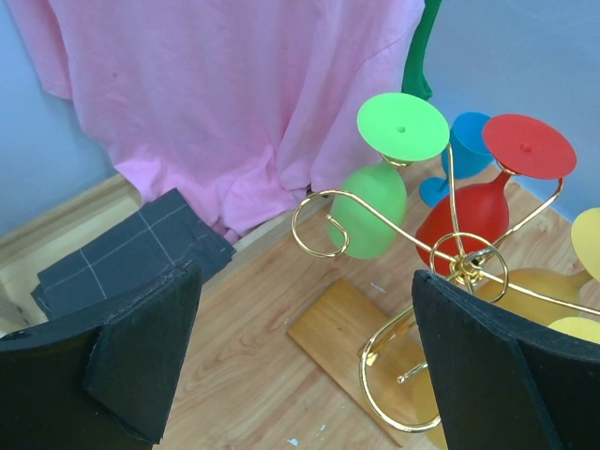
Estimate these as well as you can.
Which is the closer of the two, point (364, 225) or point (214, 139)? Point (364, 225).
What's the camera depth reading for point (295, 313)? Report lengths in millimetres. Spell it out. Five hundred fifty-eight millimetres.
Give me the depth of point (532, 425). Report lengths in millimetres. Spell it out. Seventy millimetres.
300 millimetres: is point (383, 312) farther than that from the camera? Yes.
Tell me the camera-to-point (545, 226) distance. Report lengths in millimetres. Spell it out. Six hundred seventy-seven millimetres.
